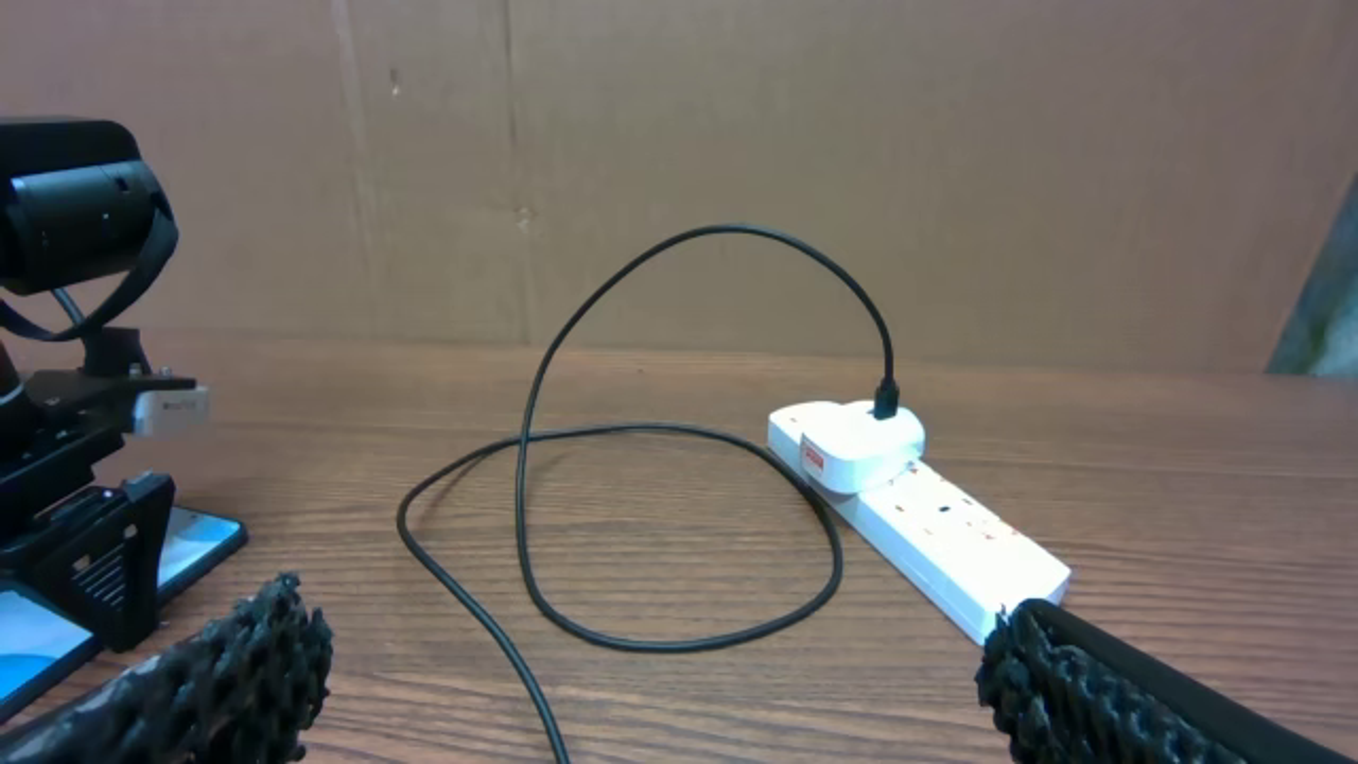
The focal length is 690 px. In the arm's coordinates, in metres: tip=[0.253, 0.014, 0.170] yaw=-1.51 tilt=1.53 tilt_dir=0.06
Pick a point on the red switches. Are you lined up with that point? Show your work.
Red switches: at (809, 450)
Going straight down, the gripper lands: below the image
Gap right in the image ≈ 0.081 m
Gap up in the image ≈ 0.274 m
Image right, in the arm's axes = (cos(yaw), sin(yaw)) = (cos(-1.51), sin(-1.51)) = (0.061, -0.998)
Image up, in the arm's axes = (-sin(yaw), cos(yaw)) = (0.998, 0.061)
Move = gap right × image right + gap up × image up = 0.081 × (0.061, -0.998) + 0.274 × (0.998, 0.061) = (0.278, -0.064) m
Target = tip + move = (0.253, 0.014) + (0.278, -0.064) = (0.531, -0.050) m
Distance to move = √(0.278² + (-0.064)²) = 0.285 m
Lined up (within 0.02 m)? 0.285 ≥ 0.02, so no
